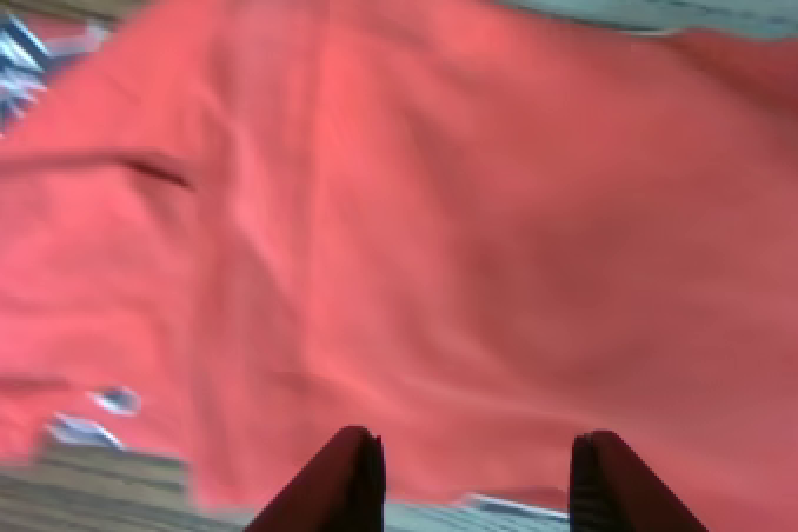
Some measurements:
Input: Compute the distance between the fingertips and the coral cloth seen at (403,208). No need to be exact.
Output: About 14 centimetres
